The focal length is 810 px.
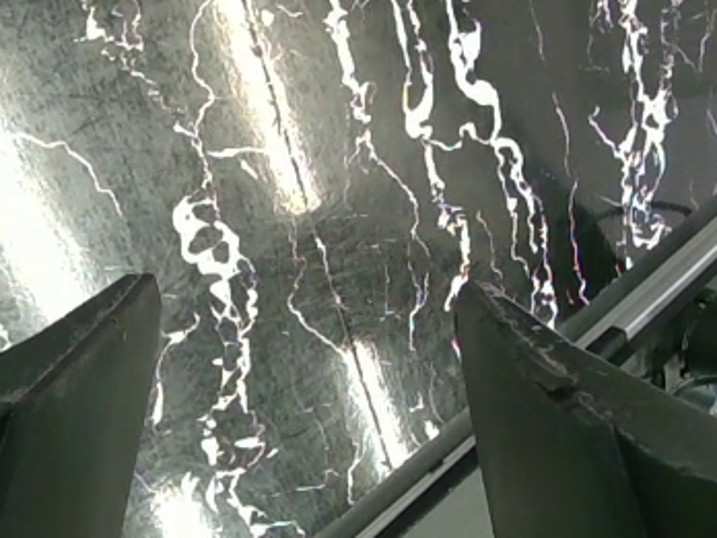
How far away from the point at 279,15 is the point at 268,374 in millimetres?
164

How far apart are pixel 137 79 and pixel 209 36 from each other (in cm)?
3.6

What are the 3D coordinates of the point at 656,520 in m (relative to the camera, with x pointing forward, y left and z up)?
(0.069, -0.024, -0.020)

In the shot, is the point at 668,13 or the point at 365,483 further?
the point at 668,13

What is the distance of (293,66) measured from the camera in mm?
344

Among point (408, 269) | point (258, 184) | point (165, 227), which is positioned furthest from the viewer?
point (408, 269)

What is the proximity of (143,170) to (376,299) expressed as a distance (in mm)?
147

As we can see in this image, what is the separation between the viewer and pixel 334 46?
0.355 m

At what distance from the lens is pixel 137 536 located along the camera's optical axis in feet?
1.179

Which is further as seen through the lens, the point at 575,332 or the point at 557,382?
the point at 575,332

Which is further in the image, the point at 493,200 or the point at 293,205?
the point at 493,200

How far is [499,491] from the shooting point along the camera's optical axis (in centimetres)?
12.4

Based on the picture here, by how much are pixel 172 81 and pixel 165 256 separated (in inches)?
2.84

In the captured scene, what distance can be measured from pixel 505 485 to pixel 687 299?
1.723ft

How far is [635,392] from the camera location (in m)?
0.094

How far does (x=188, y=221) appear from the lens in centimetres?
33.2

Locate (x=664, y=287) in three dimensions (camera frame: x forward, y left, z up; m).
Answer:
(0.589, -0.218, -0.012)

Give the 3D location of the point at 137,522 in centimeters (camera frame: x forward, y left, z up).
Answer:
(35.7, 9.7, -11.0)

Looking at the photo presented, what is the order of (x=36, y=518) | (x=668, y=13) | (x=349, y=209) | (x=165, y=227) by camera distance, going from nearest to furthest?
(x=36, y=518)
(x=165, y=227)
(x=349, y=209)
(x=668, y=13)

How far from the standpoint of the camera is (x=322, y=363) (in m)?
0.401

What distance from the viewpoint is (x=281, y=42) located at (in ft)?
1.105

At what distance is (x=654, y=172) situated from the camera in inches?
21.39

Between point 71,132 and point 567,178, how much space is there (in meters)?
0.304
